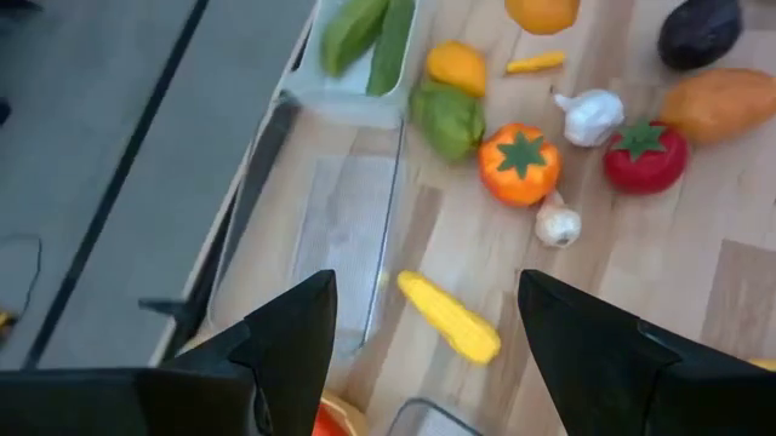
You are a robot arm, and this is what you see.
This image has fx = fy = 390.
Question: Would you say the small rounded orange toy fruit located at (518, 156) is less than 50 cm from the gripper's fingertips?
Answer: Yes

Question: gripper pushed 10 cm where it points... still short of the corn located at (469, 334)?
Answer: Yes

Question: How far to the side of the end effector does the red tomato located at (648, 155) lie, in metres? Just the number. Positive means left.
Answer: -0.214

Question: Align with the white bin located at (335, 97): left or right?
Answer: left

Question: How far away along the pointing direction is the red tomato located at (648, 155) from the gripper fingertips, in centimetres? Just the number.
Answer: 24.5

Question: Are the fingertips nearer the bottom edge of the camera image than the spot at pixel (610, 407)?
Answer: No

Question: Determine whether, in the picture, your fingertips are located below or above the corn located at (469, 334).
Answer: Above

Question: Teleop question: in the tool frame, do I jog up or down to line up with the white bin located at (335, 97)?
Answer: up

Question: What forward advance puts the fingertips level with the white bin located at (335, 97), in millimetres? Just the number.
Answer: 332

